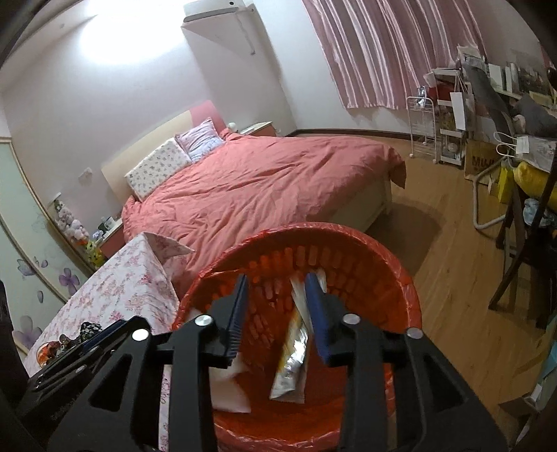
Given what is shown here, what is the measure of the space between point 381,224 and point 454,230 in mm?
458

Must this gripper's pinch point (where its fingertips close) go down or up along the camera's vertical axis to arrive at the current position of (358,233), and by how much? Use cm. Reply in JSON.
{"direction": "up", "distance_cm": 2.9}

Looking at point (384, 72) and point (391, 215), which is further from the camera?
point (384, 72)

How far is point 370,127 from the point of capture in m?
2.099

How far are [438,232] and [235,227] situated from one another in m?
1.043

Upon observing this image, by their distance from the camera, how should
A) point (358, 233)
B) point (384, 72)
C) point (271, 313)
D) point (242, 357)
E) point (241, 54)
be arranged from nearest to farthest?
point (358, 233) → point (242, 357) → point (271, 313) → point (384, 72) → point (241, 54)

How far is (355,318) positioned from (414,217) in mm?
1263

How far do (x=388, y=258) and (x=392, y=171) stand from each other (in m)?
1.029

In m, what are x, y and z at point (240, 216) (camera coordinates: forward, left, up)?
(0.835, 0.147, 0.042)

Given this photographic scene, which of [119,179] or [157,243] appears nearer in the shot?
[157,243]

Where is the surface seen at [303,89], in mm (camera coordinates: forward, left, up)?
(2374, -327, 1779)

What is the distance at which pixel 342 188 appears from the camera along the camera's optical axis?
80.1cm

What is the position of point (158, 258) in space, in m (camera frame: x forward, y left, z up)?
(0.533, 0.335, -0.090)

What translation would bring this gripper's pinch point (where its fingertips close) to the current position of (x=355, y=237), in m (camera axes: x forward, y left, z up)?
(0.093, -0.082, 0.024)

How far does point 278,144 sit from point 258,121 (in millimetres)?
1405

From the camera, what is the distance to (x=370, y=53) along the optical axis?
4.545ft

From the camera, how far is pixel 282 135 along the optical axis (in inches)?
112.25

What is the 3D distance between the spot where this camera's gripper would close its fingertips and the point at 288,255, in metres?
0.181

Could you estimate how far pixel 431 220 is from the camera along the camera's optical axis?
100.5 centimetres

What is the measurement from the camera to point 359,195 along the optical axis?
2.994 feet

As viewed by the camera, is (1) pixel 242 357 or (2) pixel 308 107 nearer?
(1) pixel 242 357

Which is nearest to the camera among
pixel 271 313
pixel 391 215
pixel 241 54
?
pixel 271 313

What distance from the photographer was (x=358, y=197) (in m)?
0.910

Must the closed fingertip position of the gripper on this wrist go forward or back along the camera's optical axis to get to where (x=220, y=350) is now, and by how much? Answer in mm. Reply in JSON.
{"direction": "back", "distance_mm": 70}

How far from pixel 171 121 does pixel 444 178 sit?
8.477ft

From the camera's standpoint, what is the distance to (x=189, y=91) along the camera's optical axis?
192.8cm

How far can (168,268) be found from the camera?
62.6 cm
